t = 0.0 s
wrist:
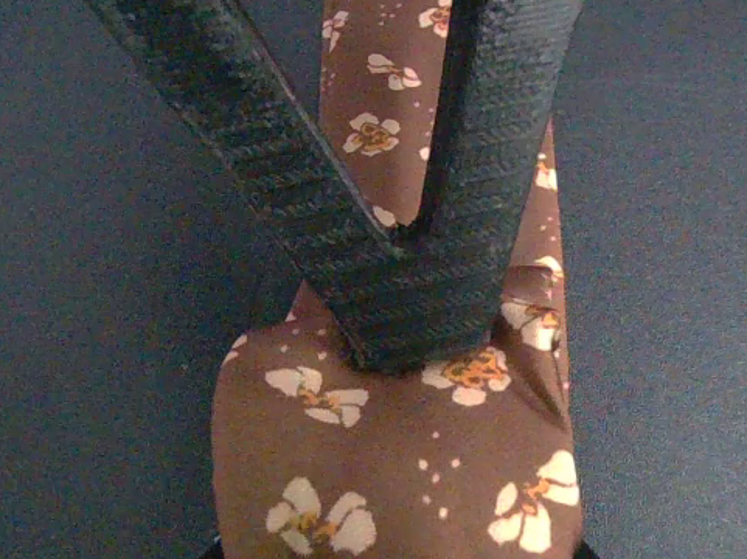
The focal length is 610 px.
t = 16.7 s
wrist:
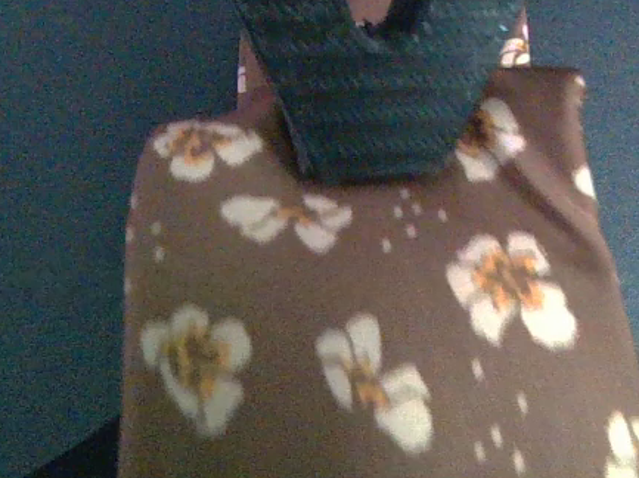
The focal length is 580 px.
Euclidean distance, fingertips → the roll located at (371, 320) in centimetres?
4.4 centimeters
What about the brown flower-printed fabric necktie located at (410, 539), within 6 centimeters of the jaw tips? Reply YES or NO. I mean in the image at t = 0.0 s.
YES
